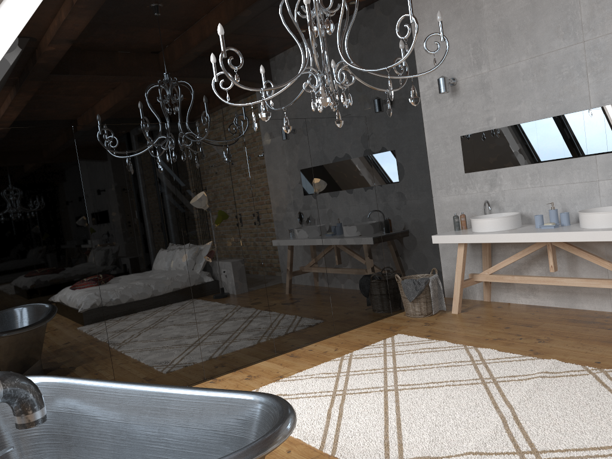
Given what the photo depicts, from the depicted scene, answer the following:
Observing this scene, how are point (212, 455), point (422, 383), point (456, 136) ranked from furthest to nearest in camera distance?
point (456, 136), point (422, 383), point (212, 455)

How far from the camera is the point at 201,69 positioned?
416 centimetres

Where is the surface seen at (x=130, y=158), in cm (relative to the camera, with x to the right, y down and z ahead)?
(-126, -51, 381)

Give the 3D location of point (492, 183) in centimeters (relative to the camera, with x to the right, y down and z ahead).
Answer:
(181, -45, 514)

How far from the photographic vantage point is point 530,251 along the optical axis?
463 centimetres

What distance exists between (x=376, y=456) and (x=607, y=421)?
3.79ft

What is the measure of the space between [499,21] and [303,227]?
2.59 metres

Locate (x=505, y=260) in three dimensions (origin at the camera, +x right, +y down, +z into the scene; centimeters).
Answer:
(182, 28, 484)

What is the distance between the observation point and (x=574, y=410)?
279cm

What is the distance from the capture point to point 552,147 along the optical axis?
15.1 ft

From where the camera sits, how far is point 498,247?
519cm

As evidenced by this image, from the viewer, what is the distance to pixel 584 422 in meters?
2.64

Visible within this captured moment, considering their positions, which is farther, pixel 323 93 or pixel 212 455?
pixel 323 93

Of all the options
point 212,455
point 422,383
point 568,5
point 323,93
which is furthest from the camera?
point 568,5

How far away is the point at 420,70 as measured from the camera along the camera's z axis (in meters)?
5.62

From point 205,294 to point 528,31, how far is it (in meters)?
3.56

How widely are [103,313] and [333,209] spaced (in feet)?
7.25

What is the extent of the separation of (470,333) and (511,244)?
116cm

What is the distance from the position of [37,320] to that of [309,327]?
221cm

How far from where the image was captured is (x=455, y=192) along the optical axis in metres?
5.50

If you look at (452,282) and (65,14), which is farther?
(452,282)

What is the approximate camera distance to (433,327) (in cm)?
472

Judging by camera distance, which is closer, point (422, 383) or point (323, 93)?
point (323, 93)
